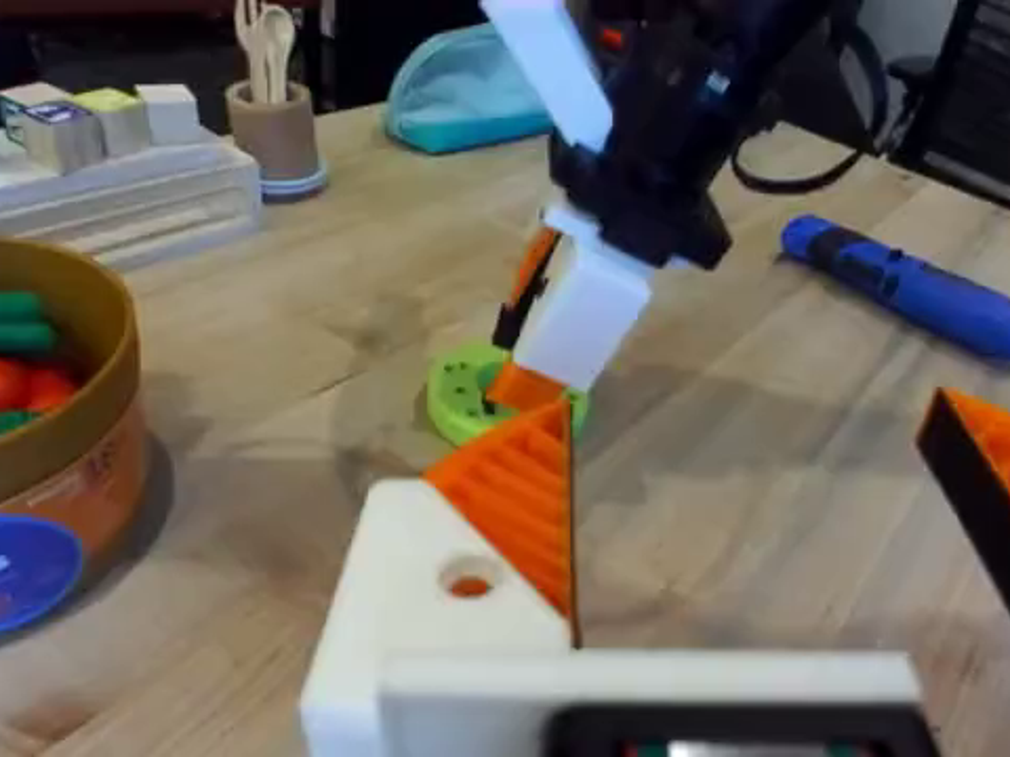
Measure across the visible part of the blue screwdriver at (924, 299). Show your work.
True size ≈ 4.2 cm
Edge pixels: (914, 322), (939, 269)
Size in pixels = √((939 − 914)² + (322 − 269)²) = 59 px
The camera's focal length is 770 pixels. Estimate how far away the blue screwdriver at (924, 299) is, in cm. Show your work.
Depth = focal length × true size ÷ size in pixels = 770 × 4.2 ÷ 59 = 54.8 cm
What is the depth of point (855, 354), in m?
0.543
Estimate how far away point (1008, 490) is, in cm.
13.4
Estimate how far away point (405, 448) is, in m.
0.393
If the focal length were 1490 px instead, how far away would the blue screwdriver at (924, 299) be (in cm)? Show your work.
Depth = focal length × true size ÷ size in pixels = 1490 × 4.2 ÷ 59 = 106.1 cm
